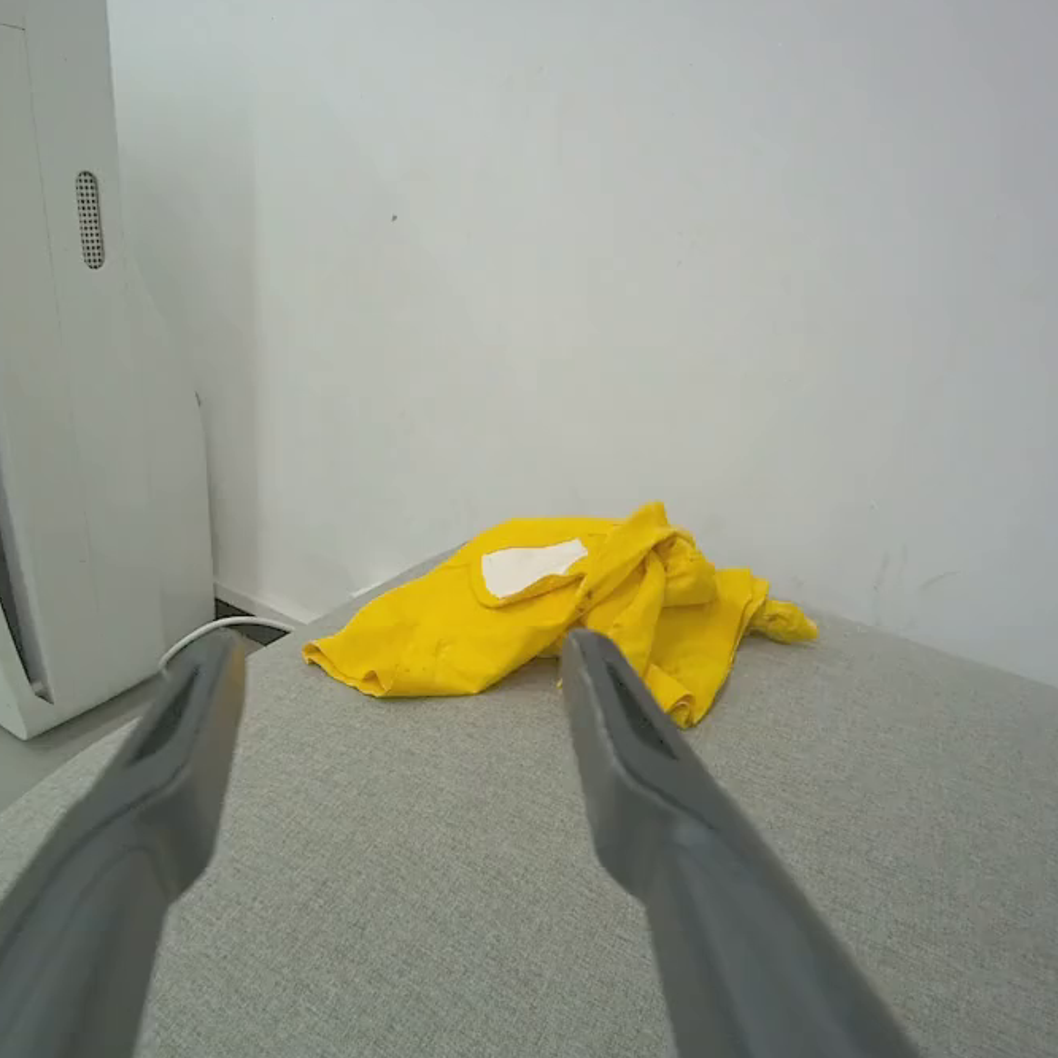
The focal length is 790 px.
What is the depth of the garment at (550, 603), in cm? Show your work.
Actual span ≈ 24.8 cm
Endpoints: (396, 588), (815, 629)
Span in pixels = √((815 - 396)² + (629 - 588)²) = 421 px
Depth = focal length × actual span / span in pixels = 790 × 24.8 / 421 = 46.5 cm
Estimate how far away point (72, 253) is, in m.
0.744
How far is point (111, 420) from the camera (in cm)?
85.0
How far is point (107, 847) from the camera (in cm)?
7.3
